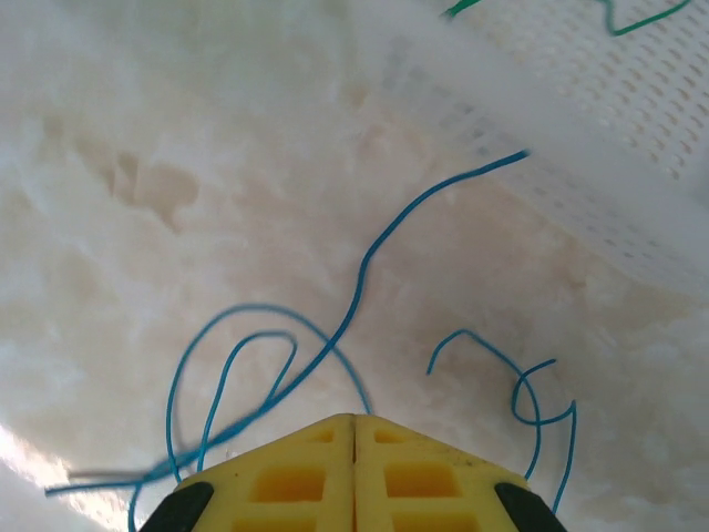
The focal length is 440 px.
Who's closer to the camera, point 525,304 or point 50,359? Reply in plain English. -> Should be point 50,359.
How far away does point 295,293 sit from the point where this was shot? Reply in plain English. -> 0.207 metres from the camera.
Which has more distance from the camera: point 627,367 or point 441,29? Reply in plain English. -> Point 627,367, by depth.
What's the depth to point 269,399? Reply in plain English. -> Estimated at 0.198 metres.
Estimate the distance between the camera and point 79,67. Reply in plain English. -> 0.203 metres.
